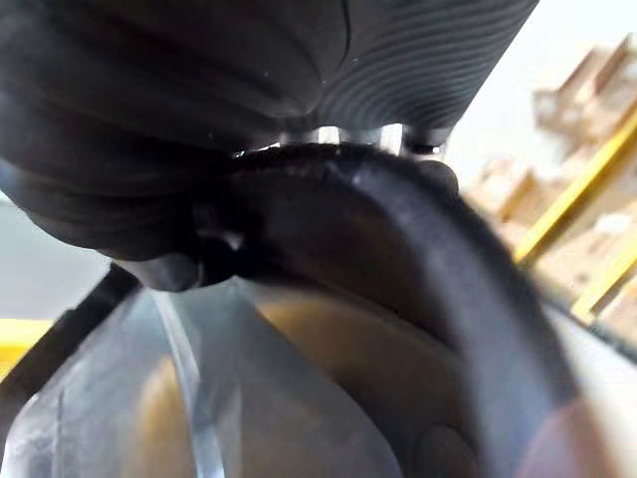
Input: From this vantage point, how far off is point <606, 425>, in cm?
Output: about 6.4 cm
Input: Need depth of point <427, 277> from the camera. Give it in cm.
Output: about 6.1 cm
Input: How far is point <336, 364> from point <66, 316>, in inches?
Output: about 3.1 in
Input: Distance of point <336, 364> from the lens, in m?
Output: about 0.071 m
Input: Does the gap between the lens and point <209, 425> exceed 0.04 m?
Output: yep
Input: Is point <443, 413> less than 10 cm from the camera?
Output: yep
